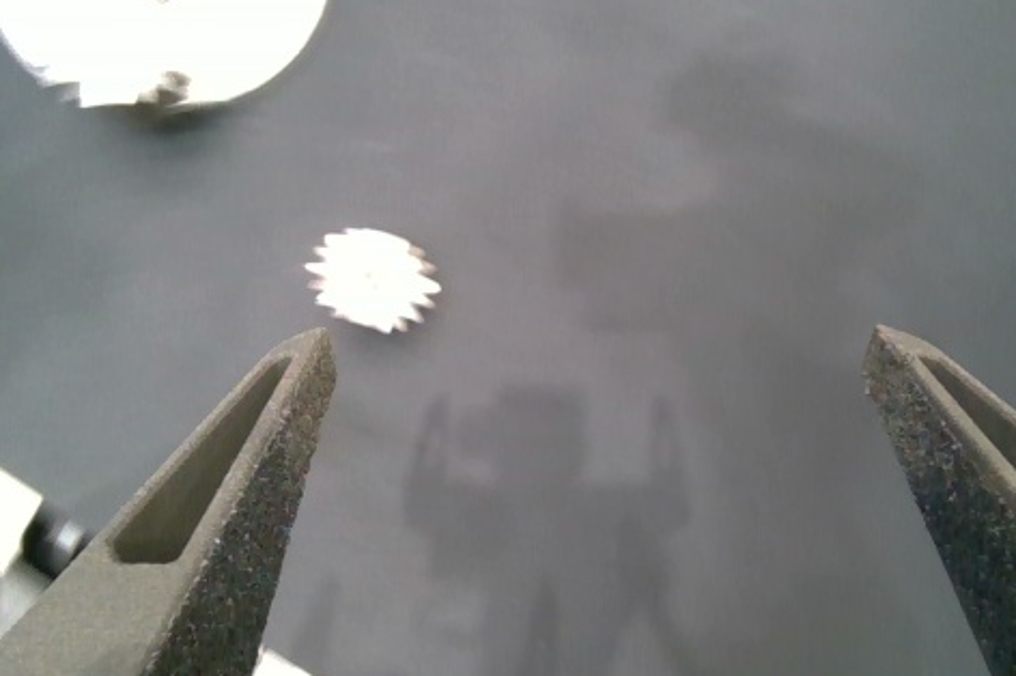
What's the 3D distance the disc seen at (x=160, y=37) to the smaller gear seen at (x=375, y=278), in centimetres? Tell me briefly. Answer: Around 15.8 centimeters, point to point.
The smaller gear seen at (x=375, y=278) — how wide is it in reality, in centimetres? Tell me briefly. Answer: Roughly 5.5 centimeters.
